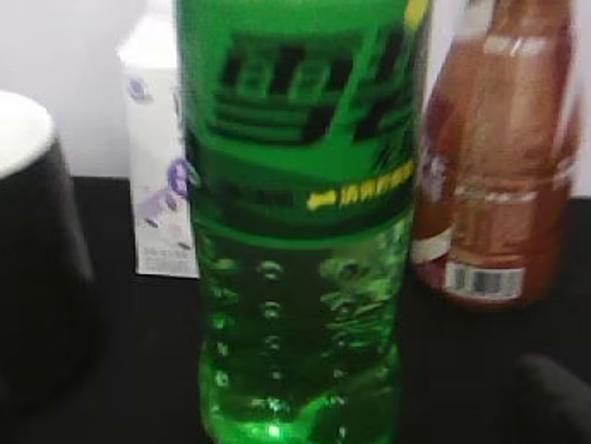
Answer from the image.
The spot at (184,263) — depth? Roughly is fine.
39 centimeters.
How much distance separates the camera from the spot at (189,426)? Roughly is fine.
32 centimeters.
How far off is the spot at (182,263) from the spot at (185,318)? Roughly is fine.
3 centimeters.
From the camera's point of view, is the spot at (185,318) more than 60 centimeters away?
No.
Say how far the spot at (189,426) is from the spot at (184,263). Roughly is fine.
10 centimeters.
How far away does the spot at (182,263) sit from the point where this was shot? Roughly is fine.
39 centimeters.
